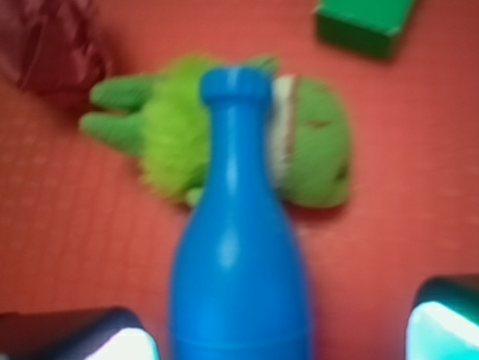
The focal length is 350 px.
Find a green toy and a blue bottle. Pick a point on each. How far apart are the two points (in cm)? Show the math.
Green toy: at (160, 125), depth ≈ 8.9 cm
Blue bottle: at (240, 294), depth ≈ 6.8 cm
Offset in the image plane ≈ 4.4 cm
Depth offset = 8.9 - 6.8 = 2.1 cm
Distance = sqrt(offset in the image plane^2 + depth offset^2) = sqrt(4.4^2 + 2.1^2) = 4.9 cm
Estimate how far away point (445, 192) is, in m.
0.110
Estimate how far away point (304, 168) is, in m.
0.087
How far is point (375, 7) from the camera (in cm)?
11.2
